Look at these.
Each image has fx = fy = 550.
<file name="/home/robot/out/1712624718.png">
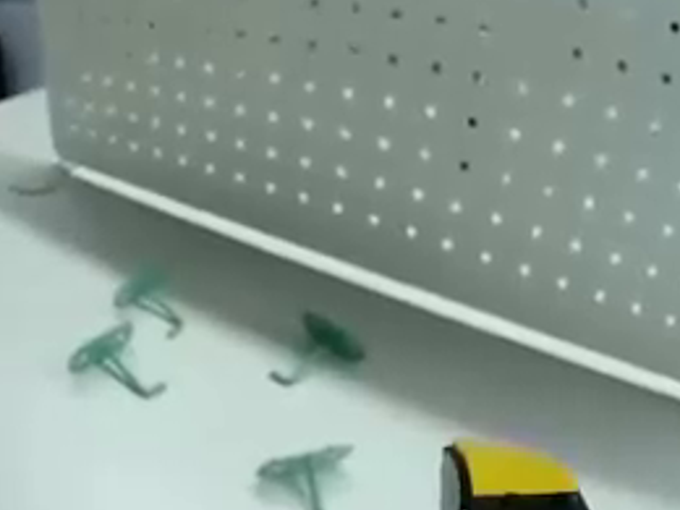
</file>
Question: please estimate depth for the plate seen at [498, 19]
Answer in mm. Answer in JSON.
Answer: {"answer_mm": 266}

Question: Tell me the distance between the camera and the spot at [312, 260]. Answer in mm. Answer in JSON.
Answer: {"answer_mm": 392}

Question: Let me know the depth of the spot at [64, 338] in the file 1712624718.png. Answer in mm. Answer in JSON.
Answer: {"answer_mm": 297}

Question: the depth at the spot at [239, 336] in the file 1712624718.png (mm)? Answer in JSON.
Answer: {"answer_mm": 324}

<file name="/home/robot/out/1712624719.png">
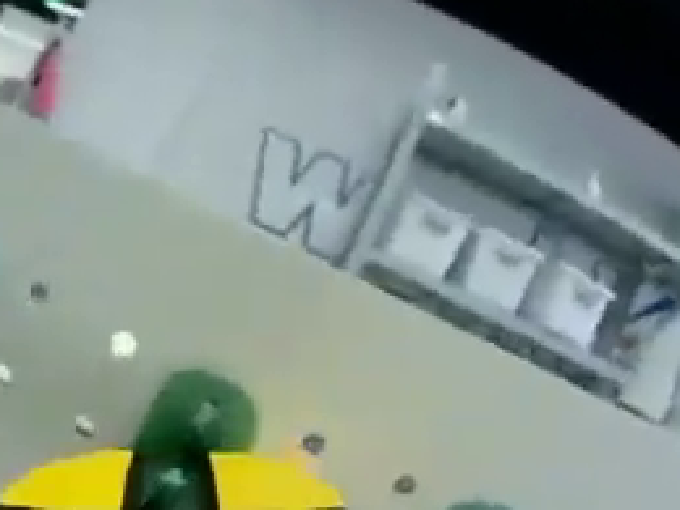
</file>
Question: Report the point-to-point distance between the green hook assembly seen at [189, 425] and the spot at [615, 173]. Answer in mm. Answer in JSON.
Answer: {"answer_mm": 3006}

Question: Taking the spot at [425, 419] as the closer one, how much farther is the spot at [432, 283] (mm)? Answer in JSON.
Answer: {"answer_mm": 1969}

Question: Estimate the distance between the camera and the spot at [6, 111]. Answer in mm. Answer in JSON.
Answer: {"answer_mm": 123}

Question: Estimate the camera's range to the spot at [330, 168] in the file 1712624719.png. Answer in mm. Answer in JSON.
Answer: {"answer_mm": 2618}

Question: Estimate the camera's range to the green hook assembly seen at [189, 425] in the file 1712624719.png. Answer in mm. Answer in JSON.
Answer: {"answer_mm": 126}

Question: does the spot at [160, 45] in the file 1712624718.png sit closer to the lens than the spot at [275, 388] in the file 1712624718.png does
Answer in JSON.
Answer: {"answer": false}

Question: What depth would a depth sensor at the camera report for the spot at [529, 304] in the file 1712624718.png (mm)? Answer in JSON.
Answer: {"answer_mm": 336}

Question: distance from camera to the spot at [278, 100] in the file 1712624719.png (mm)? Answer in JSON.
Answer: {"answer_mm": 2584}

